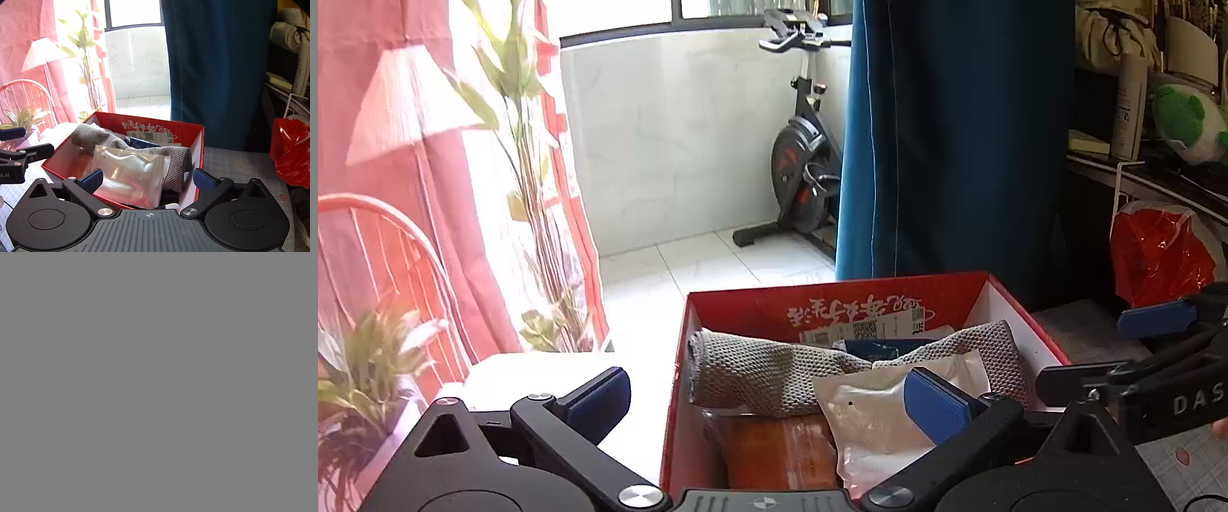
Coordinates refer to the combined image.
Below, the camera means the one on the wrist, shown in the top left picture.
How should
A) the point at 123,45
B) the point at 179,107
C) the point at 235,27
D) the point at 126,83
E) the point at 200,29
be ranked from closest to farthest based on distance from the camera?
the point at 235,27
the point at 200,29
the point at 179,107
the point at 123,45
the point at 126,83

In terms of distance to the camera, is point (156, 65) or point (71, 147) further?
point (156, 65)

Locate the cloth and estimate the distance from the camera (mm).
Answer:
[100,139], 335 mm

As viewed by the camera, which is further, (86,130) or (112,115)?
(112,115)

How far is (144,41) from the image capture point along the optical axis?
5.199 feet

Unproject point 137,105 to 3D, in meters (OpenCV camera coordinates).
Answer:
(-0.143, -0.400, 1.866)

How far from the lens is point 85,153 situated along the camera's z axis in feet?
1.064

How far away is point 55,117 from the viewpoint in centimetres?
61.3

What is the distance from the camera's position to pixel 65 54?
557mm

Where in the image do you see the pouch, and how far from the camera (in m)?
[128, 170], 0.266 m

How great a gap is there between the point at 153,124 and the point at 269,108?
35.4 centimetres

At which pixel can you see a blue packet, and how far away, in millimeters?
[141,143], 334 millimeters

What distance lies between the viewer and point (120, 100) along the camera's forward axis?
2.032m

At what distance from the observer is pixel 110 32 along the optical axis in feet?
4.953

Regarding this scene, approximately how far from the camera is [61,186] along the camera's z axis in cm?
7.6

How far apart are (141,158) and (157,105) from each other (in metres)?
1.584

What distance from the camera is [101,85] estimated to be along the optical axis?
893 mm

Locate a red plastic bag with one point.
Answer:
[290,155]

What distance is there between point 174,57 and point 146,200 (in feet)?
1.135

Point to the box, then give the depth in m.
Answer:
[147, 124], 0.368 m

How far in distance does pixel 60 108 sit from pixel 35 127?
0.175m

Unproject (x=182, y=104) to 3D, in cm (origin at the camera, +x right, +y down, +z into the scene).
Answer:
(10.4, -9.5, 42.1)
